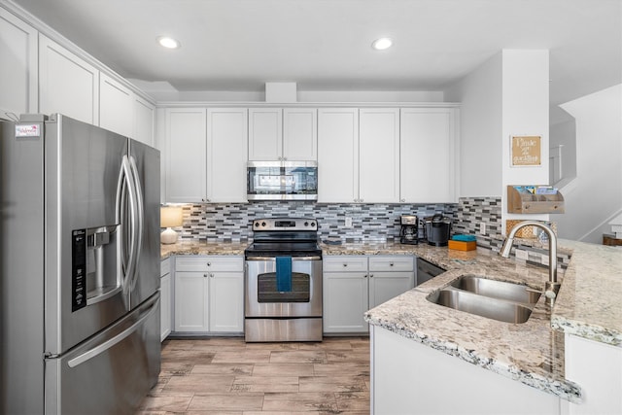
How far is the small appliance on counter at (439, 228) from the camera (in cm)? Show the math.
Opposite edges: (437, 214), (437, 246)
Actual span ≈ 34.4 cm
Span in the image = 246 - 214 = 32 px
Focal length ≈ 290 px
Distance = focal length · actual span / span in the image = 290 · 34.4 / 32 = 311.8 cm
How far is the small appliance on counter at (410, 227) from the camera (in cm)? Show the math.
Opposite edges: (409, 214), (408, 244)
Actual span ≈ 33.1 cm
Span in the image = √((409 - 408)² + (244 - 214)²) = 30 px
Distance = focal length · actual span / span in the image = 290 · 33.1 / 30 = 320.0 cm
